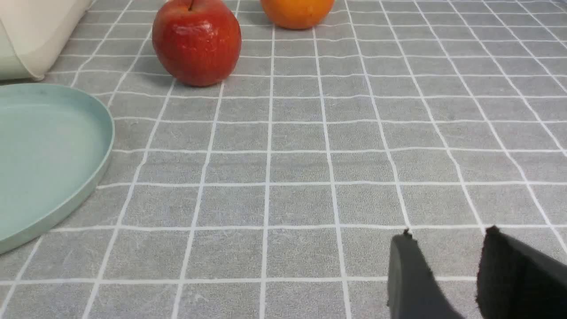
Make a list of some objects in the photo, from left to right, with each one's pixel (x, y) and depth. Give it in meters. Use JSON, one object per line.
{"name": "white plastic container", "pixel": [33, 33], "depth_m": 0.355}
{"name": "light green plate", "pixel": [56, 141], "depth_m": 0.324}
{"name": "red apple", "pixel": [198, 42], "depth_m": 0.350}

